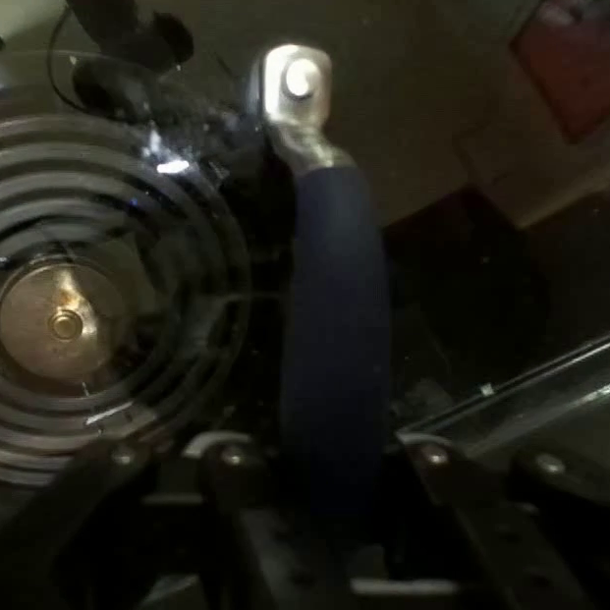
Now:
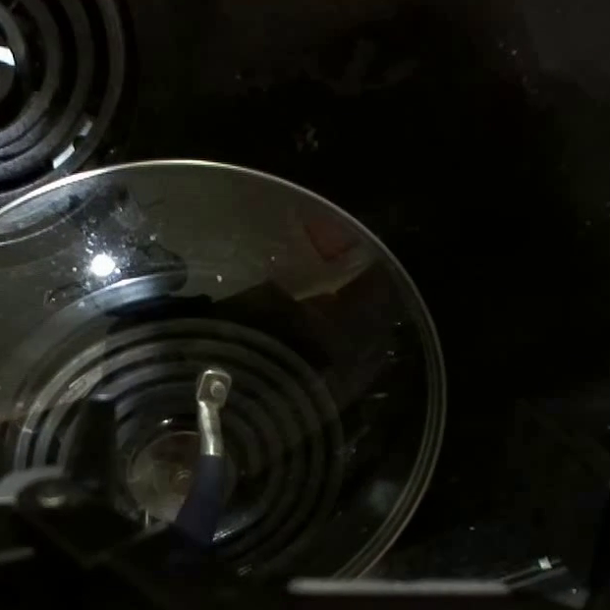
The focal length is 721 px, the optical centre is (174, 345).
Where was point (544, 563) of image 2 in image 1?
[489, 389]
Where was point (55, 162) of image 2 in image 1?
out of view
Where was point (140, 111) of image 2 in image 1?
out of view
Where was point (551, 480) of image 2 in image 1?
on the gripper
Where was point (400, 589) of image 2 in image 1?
on the gripper
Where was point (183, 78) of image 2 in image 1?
out of view
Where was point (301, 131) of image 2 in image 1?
out of view
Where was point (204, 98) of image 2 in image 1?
out of view
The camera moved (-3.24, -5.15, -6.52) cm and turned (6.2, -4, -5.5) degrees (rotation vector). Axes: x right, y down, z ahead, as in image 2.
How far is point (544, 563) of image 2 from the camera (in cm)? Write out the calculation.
In image 1: (489, 389)
Lens distortion: small
Corrected for the turn = (489, 389) rotated by (-6.2, 4, 5.5) degrees = (546, 505)
Parallax in y = 505 - 563 = -58 px
Pixels from centre = 505 - 345 = 160 px
Depth = (focal length × move down - pixels from centre × move ahead) / parallax = (721 × (-5.15) - 160 × (-6.52)) / (-58) = (-3713.15 - (-1043.2)) / (-58) = -2669.95 / (-58) = 46.0 cm
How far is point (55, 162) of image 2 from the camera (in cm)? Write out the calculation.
In image 1: out of view, so can't triangulate
Depth ≈ 34.1 cm
